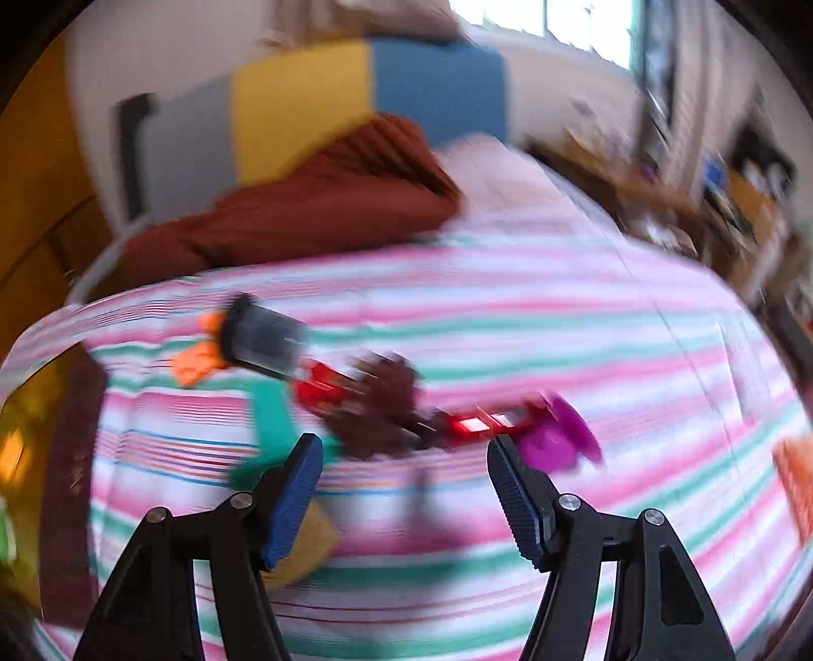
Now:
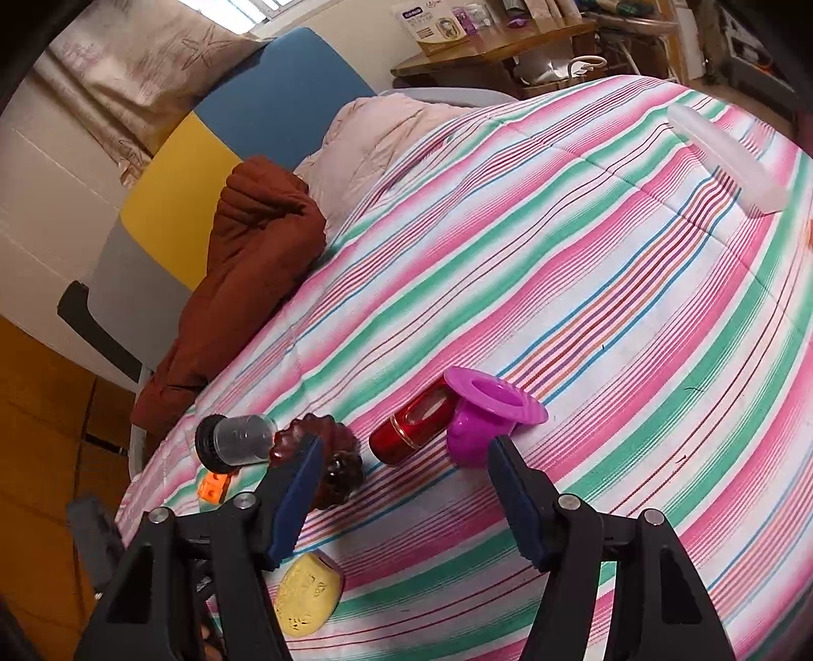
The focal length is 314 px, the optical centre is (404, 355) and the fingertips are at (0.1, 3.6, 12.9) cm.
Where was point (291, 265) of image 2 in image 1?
[404, 226]
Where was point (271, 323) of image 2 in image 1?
[339, 257]
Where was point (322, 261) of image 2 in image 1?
[418, 241]
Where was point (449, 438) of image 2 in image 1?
[530, 446]
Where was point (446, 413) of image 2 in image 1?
[526, 426]
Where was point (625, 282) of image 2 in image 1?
[656, 410]
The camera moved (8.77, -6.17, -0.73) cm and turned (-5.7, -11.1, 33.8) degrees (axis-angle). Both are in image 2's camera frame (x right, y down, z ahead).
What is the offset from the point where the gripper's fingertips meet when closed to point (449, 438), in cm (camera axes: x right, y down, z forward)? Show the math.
Match in image 1: (530, 446)
Lens distortion: too large to triangulate
Estimated depth ≈ 15.3 cm
Right of the camera ≈ 2.3 cm
Down from the camera ≈ 4.2 cm
From the fingertips = (right, down, depth) - fingertips = (2.3, 4.2, 15.3) - (0.1, 3.6, 12.9) = (2.2, 0.6, 2.4) cm
Is that point where the fingertips would close? no
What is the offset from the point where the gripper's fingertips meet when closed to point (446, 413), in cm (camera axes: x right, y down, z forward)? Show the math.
Match in image 1: (526, 426)
Lens distortion: small
Without the rotation = (526, 426) rotated by (5.7, 11.1, -33.8) degrees = (611, 295)
Parallax in x = 611 - 446 = 165 px
Pixels from centre = 611 - 404 = 207 px
Depth = (focal length * move right - pixels from centre * move ahead) / parallax = (314 * 8.77 - 207 * (-0.73)) / 165 = (2753.78 - (-151.11)) / 165 = 2904.89 / 165 = 17.6 cm
Right of the camera = (x - centre x) * depth / focal length = (446 - 404) * 17.6 / 314 = 2.4 cm
Down from the camera = (y - centre y) * depth / focal length = (413 - 355) * 17.6 / 314 = 3.3 cm
From the fingertips = (right, down, depth) - fingertips = (2.4, 3.3, 17.6) - (0.1, 3.6, 12.9) = (2.3, -0.3, 4.7) cm
Is that point where the fingertips would close? no
